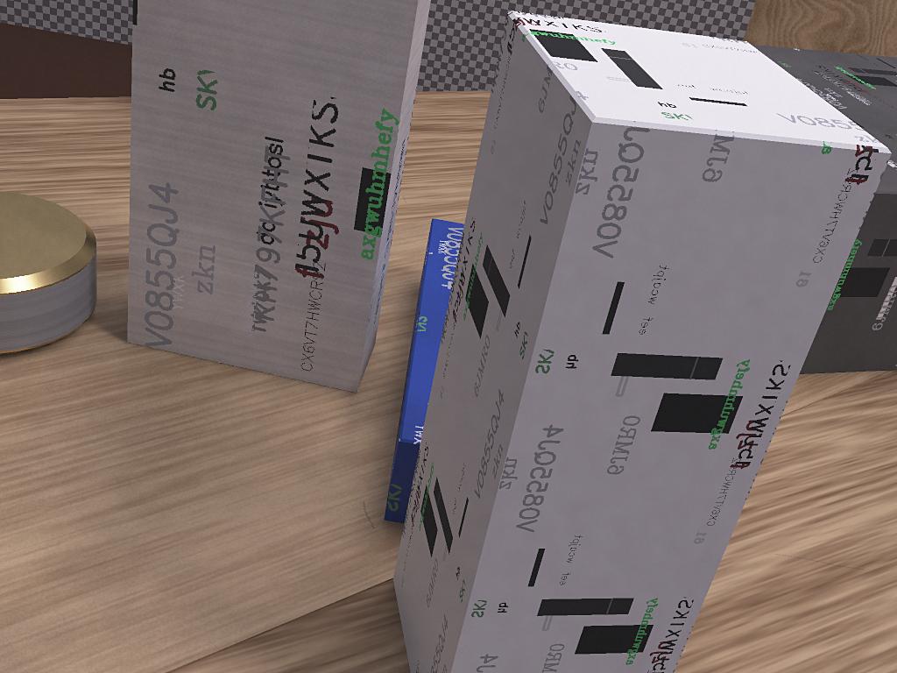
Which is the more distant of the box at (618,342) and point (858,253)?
Point (858,253).
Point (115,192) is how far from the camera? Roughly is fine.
553 mm.
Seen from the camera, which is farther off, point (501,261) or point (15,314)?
Point (15,314).
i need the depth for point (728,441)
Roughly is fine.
245 mm.
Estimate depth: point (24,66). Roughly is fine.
2693 mm.
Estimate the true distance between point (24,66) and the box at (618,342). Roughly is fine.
2801 mm.
